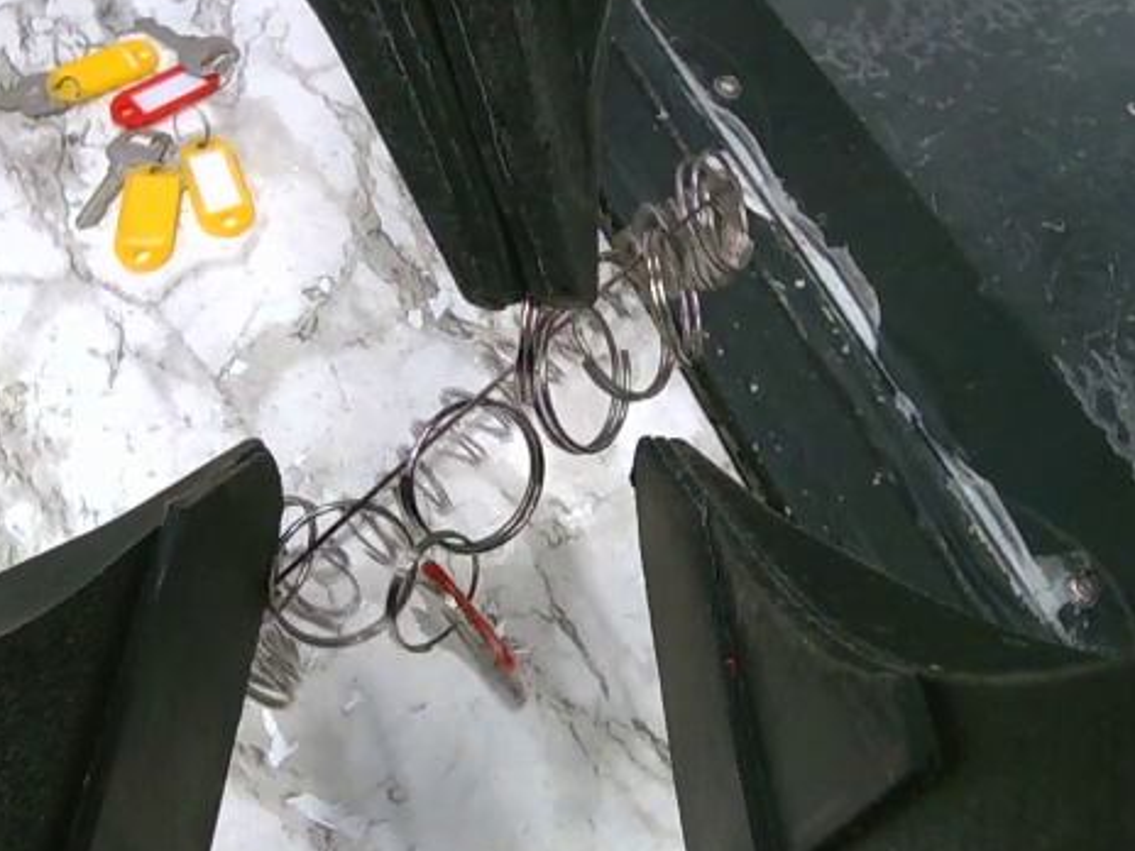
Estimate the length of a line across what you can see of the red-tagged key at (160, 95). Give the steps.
Real size ≈ 4.1 cm
Opposite edges: (116, 118), (201, 76)
Apparent size = √((201 − 116)² + (118 − 76)²) = 95 px
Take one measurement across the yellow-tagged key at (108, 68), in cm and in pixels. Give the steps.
Real size ≈ 4.9 cm
Opposite edges: (49, 93), (156, 50)
Apparent size = √((156 − 49)² + (93 − 50)²) = 115 px
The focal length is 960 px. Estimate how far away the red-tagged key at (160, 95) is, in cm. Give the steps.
Distance = focal length × real size / apparent size = 960 × 4.1 / 95 = 41.4 cm
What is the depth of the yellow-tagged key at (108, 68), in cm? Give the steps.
Distance = focal length × real size / apparent size = 960 × 4.9 / 115 = 40.9 cm
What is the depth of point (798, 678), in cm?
7.1
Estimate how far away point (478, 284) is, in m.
0.117
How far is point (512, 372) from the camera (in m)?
0.349
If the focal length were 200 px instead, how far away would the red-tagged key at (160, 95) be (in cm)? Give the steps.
Distance = focal length × real size / apparent size = 200 × 4.1 / 95 = 8.6 cm
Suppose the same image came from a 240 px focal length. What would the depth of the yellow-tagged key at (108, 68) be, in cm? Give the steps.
Distance = focal length × real size / apparent size = 240 × 4.9 / 115 = 10.2 cm
